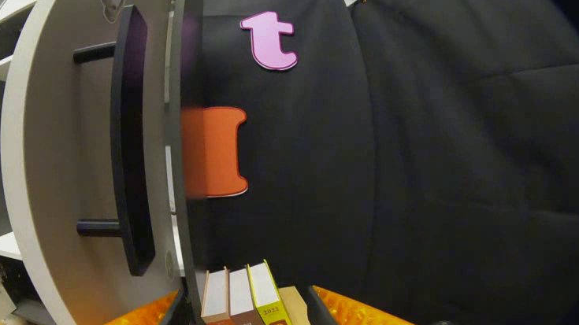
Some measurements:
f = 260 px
Determine the distance from the spot at pixel (233, 319) to the spot at pixel (241, 283). Use cm. Use a full sentence.
=> The spot at pixel (241, 283) lies at a distance from the spot at pixel (233, 319) of about 10.9 centimetres.
Does the camera see the spot at pixel (341, 132) at a greater distance than the spot at pixel (272, 312)? (Y/N)
=> Y
Tell me the distance from the camera to the spot at pixel (380, 215). Use cm. Use a full sentence.
=> Looking through the camera, the spot at pixel (380, 215) is about 88.0 centimetres away.
Can you tell if the spot at pixel (395, 262) is more than 100 centimetres away from the camera? (Y/N)
=> N
depth from camera for the spot at pixel (254, 316)
Use cm. Use a full sentence.
=> The z-distance from the camera to the spot at pixel (254, 316) is 30.5 centimetres.
Under 21 centimetres from the camera, the spot at pixel (233, 319)? (Y/N)
=> N
